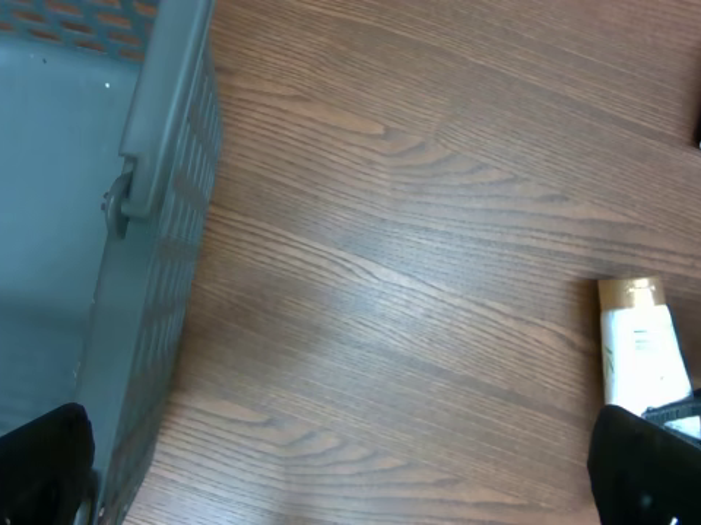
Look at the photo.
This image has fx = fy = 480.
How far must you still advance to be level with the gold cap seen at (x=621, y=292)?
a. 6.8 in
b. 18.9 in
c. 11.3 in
c

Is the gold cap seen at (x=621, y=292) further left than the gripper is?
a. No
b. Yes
a

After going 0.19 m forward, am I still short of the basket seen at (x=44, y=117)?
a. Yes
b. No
a

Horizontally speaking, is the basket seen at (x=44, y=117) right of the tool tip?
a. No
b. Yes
a

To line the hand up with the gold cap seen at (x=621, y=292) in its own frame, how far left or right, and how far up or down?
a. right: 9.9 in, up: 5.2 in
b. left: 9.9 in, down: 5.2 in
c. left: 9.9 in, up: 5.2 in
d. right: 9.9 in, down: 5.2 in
d

